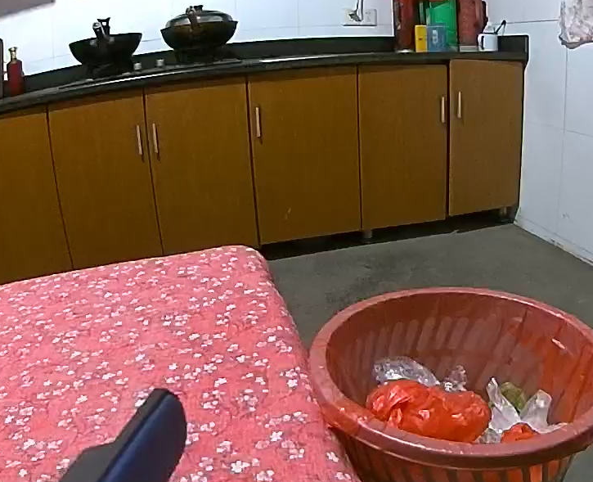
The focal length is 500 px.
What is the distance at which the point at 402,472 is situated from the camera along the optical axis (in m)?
0.34

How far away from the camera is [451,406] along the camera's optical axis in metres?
0.32

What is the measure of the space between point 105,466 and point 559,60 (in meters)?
2.01

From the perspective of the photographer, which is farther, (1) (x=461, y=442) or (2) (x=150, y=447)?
(1) (x=461, y=442)

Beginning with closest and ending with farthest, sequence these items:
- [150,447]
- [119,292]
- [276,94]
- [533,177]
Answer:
[150,447], [119,292], [276,94], [533,177]

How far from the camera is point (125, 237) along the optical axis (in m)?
1.82

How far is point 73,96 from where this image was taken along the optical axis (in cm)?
162.3

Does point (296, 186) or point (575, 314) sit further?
point (296, 186)

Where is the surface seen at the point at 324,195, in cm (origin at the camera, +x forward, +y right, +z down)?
(192.3, 10.5, -17.5)

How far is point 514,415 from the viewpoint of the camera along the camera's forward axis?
1.431 ft

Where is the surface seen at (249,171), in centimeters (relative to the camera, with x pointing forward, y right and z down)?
(183.6, -17.8, -25.4)

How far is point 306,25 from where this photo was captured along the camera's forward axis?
221.2cm

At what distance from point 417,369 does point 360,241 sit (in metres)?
1.60

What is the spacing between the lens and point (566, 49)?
63.00 inches

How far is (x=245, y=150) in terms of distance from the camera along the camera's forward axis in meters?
1.81

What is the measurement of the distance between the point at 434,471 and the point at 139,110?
164.1 cm

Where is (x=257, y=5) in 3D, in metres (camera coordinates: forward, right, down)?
(2.143, -0.218, -1.078)

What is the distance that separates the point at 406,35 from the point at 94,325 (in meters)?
2.10

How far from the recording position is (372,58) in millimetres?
1777

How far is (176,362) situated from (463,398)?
0.25 meters

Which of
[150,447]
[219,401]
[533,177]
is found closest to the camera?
[150,447]

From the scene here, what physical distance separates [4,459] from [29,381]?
111mm

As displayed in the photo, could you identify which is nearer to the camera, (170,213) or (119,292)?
(119,292)
